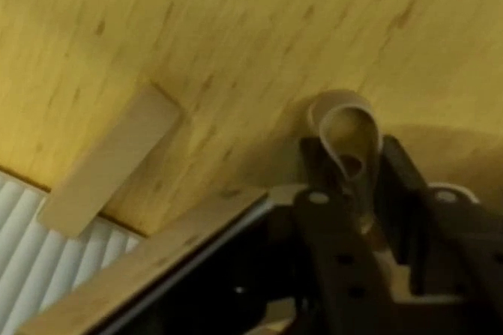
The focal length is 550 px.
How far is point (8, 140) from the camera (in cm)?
17.6
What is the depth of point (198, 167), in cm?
17.5
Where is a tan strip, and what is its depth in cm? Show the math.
Pixel: (110, 161)
Opposite edges: (51, 229), (167, 96)
Apparent span = √((167 − 51)² + (229 − 96)²) = 176 px
Physical span ≈ 5.5 cm
Depth = focal length × physical span / apparent span = 550 × 5.5 / 176 = 17.2 cm
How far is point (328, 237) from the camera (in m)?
0.107
